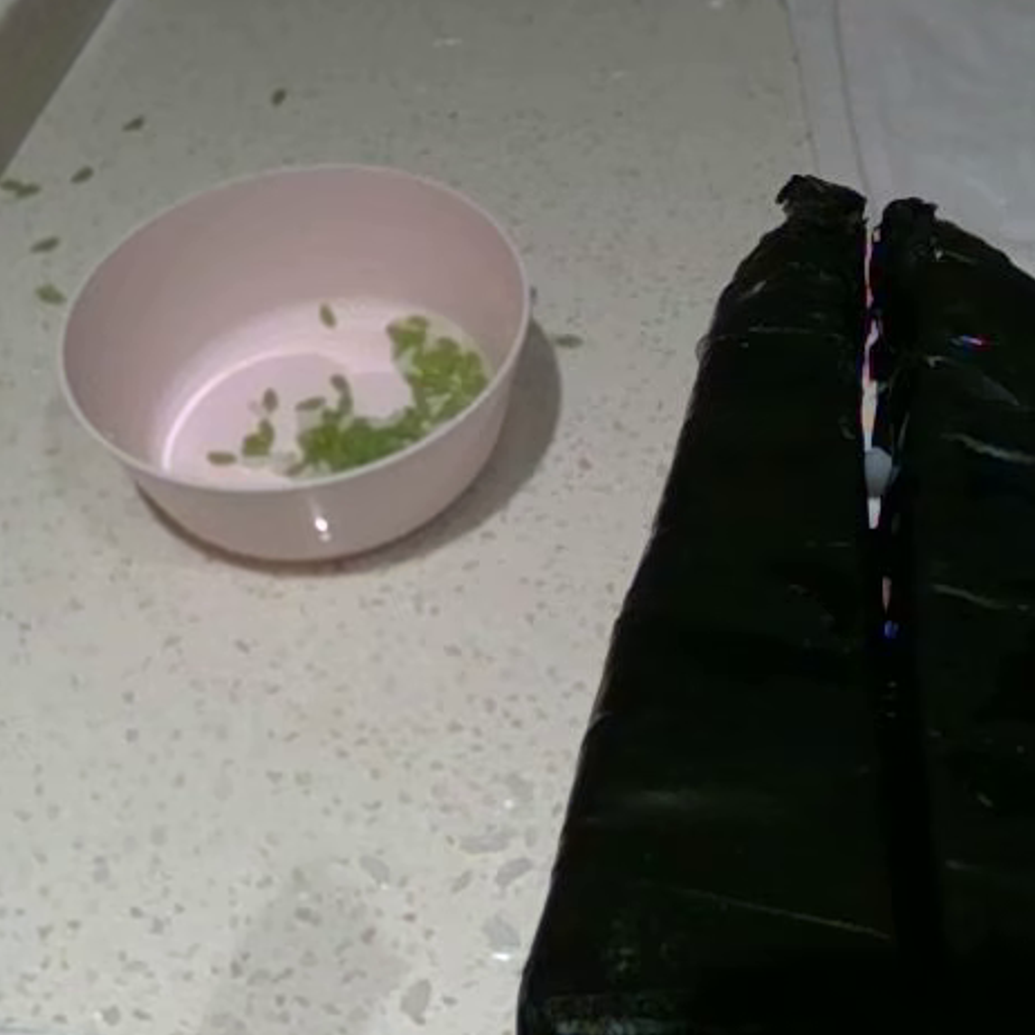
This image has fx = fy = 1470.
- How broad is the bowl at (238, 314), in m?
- Width-wise, the bowl at (238, 314) comes in at 0.115 meters.
